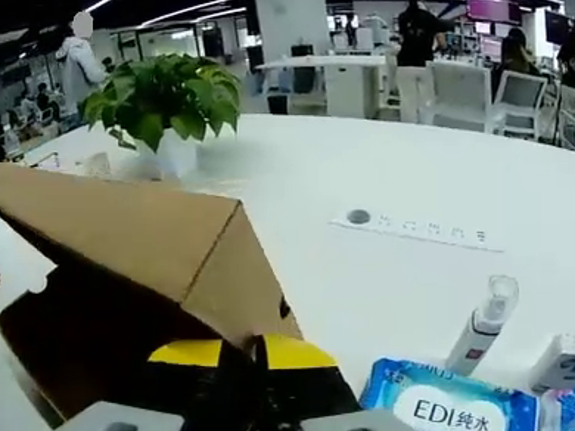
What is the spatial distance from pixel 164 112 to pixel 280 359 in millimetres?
600

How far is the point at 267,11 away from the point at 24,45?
4815mm

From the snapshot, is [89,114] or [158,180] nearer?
[89,114]

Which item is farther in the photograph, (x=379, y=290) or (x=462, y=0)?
(x=462, y=0)

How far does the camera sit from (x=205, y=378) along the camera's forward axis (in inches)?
2.96

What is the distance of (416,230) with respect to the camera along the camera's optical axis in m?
0.467

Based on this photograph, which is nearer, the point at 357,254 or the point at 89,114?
the point at 357,254

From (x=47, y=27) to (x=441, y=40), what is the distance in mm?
6389

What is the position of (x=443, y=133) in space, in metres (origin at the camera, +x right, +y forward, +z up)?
(0.484, 0.847, 0.235)

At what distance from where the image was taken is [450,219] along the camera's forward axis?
0.484 m

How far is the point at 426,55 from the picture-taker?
2244mm

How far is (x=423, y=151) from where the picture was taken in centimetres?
74.0

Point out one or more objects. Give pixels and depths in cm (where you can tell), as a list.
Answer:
- spray bottle (484, 328): 20.8 cm
- blue wet-wipe pack (499, 425)
- box (93, 353)

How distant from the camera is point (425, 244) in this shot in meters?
0.439

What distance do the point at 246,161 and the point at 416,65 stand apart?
2314 mm

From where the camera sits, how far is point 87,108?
54.5 cm

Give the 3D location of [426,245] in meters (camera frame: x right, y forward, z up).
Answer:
(0.210, 0.434, -0.048)

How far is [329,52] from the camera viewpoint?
450.8cm
